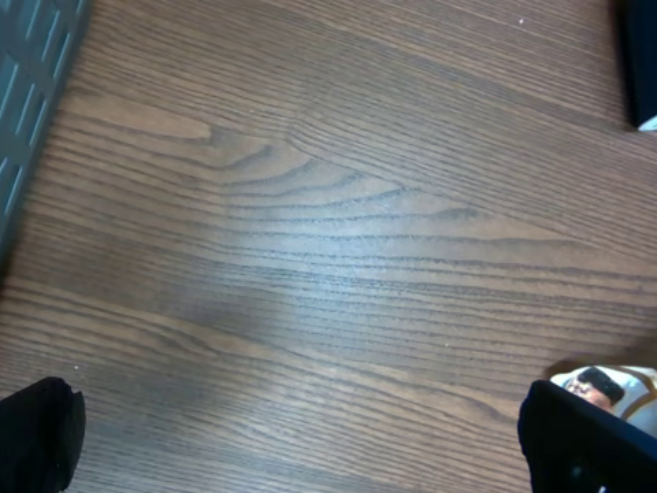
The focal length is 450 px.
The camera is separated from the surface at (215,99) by 11 in.
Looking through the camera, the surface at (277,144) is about 11 in away.
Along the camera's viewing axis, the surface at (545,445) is 4 in out.
